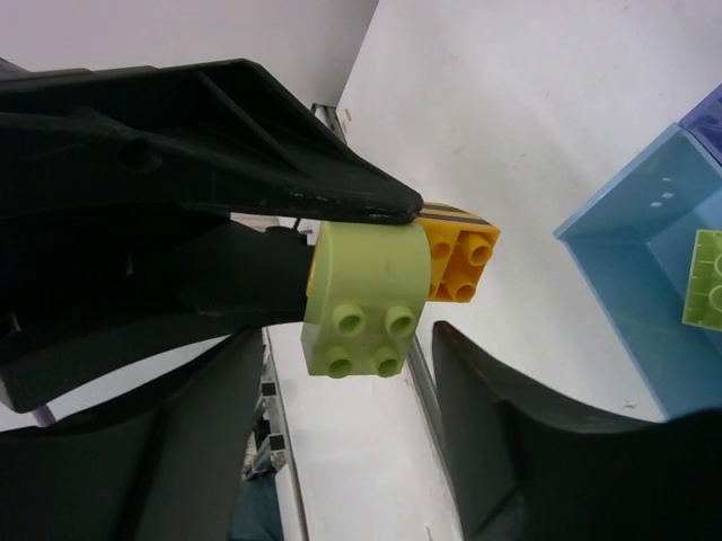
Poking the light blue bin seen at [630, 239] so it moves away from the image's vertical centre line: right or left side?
left

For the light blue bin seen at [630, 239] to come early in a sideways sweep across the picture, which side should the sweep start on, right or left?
right

